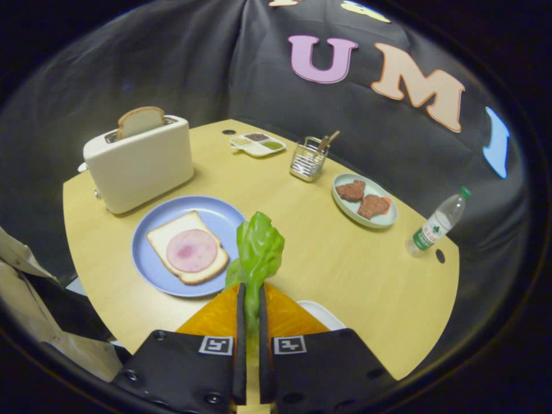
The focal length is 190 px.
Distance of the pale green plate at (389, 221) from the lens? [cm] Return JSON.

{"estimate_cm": 43.4}

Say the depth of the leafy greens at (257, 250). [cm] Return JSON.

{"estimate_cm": 15.2}

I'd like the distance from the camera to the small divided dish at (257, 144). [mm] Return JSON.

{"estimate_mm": 604}

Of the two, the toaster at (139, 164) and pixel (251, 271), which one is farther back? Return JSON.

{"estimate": "toaster at (139, 164)"}

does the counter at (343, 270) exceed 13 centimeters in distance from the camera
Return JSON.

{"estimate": true}

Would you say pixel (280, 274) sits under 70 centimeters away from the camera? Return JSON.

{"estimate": true}

